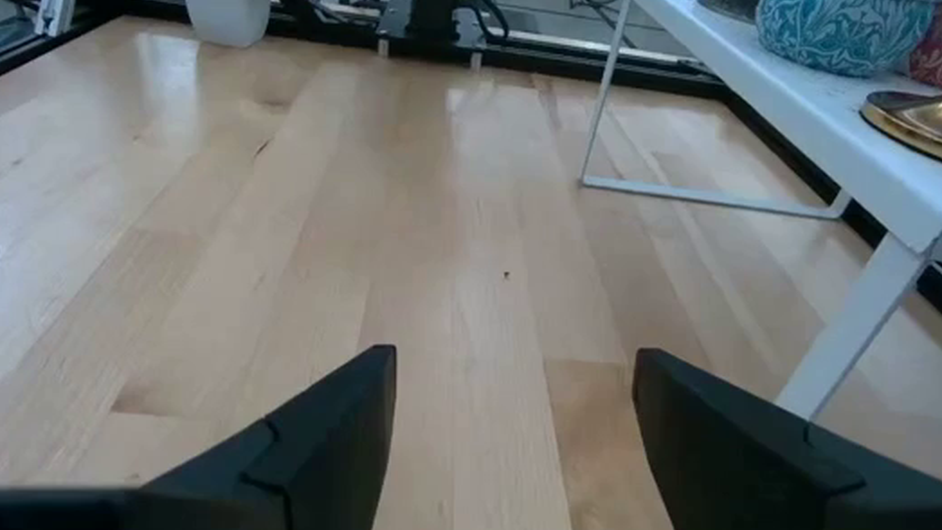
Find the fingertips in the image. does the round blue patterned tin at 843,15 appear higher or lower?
higher
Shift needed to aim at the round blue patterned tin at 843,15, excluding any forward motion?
right: 0.129 metres, up: 0.070 metres
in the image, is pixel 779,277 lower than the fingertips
no
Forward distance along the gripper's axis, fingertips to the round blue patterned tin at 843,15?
0.141 metres
